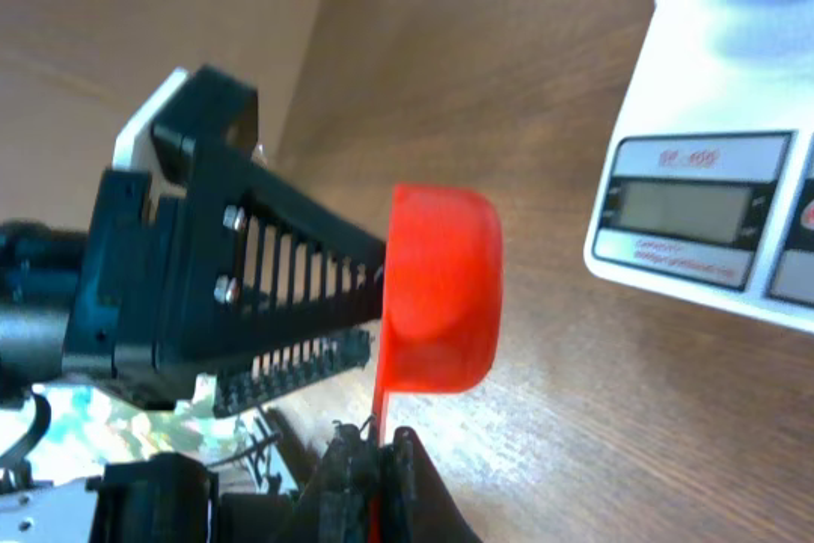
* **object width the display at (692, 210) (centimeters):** 2.0
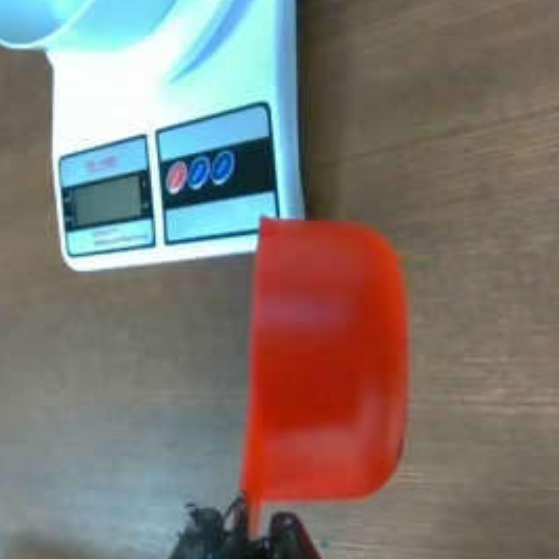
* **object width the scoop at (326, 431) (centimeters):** 2.3
